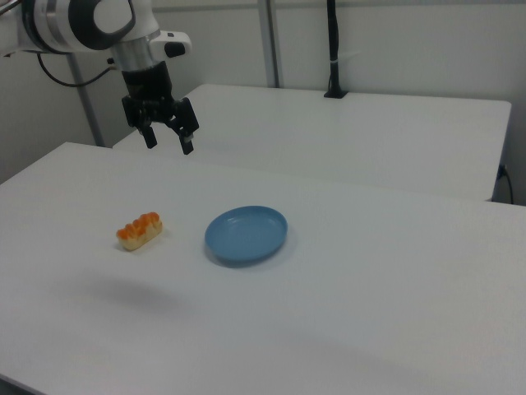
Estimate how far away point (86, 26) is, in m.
0.686
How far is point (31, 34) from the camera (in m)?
0.727
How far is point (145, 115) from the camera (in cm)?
88.9
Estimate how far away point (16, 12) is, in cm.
71.9
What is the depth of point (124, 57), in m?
0.796
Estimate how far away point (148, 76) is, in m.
0.822
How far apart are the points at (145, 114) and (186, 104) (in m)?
0.087
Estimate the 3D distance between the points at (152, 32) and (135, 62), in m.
0.054
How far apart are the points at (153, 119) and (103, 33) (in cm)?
21.5
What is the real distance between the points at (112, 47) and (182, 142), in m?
0.196
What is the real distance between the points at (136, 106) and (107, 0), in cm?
24.3
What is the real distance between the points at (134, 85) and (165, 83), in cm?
5.2
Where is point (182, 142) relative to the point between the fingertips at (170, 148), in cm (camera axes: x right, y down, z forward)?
2.9, -0.6, -4.5
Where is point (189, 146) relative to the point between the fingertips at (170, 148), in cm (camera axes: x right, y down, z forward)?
4.2, 0.0, -4.2
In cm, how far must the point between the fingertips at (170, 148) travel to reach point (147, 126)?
6.1
